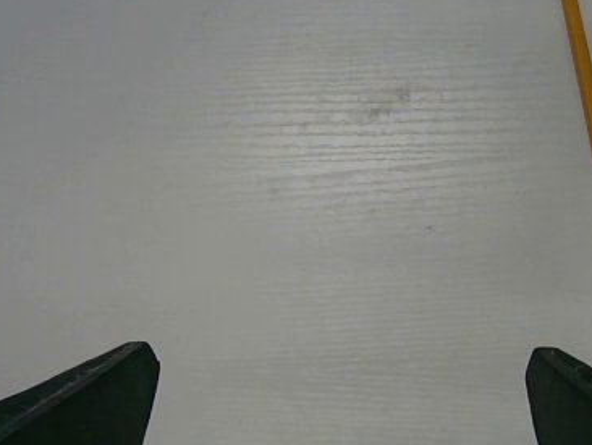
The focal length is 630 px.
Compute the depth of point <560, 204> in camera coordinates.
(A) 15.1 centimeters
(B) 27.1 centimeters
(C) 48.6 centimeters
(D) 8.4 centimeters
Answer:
(B)
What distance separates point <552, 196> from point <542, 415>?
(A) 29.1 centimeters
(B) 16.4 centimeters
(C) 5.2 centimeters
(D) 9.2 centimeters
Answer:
(B)
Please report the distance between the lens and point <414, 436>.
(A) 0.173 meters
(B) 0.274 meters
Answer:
(B)
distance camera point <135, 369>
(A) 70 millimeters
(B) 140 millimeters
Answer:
(B)
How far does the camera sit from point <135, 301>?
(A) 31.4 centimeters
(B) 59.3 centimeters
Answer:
(A)
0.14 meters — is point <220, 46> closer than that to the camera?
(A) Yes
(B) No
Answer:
(B)
